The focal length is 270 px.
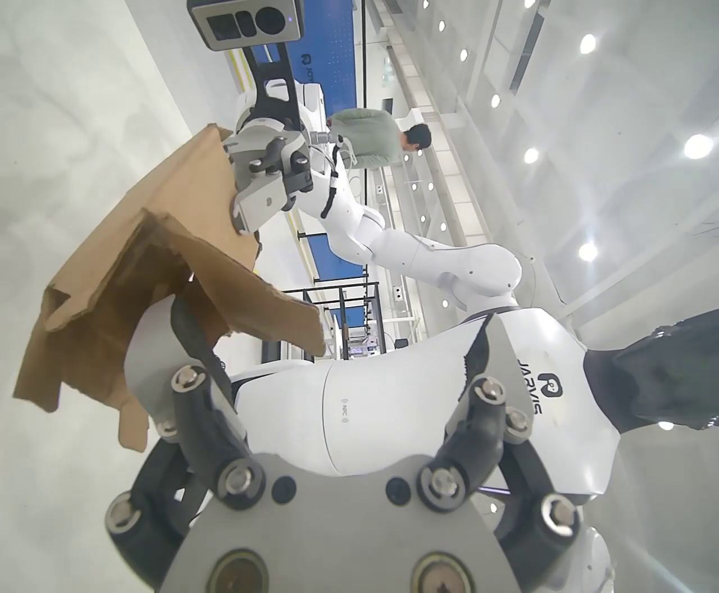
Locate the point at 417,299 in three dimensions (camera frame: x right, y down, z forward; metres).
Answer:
(1.588, -0.041, 5.764)

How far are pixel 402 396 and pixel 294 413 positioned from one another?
19.5 centimetres

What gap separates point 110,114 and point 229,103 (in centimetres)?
256.0

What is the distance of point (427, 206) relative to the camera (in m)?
6.291

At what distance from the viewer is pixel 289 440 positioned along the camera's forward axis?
1.540 ft

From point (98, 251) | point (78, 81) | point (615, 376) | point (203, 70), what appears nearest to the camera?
point (98, 251)

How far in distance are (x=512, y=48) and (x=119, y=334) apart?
6227 millimetres

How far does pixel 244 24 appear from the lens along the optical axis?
0.153 m

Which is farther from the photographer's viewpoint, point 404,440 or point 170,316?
point 404,440

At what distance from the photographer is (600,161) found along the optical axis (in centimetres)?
321.4

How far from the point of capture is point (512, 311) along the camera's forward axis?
437mm

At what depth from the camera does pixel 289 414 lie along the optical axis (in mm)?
481

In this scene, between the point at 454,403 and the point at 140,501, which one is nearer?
the point at 140,501

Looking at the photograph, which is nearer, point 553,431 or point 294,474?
point 294,474

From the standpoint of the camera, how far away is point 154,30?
127.9 centimetres

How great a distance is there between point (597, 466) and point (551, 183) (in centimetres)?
494.7

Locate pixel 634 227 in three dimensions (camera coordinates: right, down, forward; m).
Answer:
(3.536, -0.898, 3.006)

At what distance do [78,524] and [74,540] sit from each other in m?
0.013

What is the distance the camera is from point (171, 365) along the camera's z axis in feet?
0.264

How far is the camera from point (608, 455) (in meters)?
0.346

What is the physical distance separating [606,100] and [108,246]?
5036mm

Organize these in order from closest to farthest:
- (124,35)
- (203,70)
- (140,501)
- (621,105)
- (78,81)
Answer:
(140,501)
(78,81)
(124,35)
(203,70)
(621,105)

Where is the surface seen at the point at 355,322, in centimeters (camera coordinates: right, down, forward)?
(17.3, 30.2, 397.5)
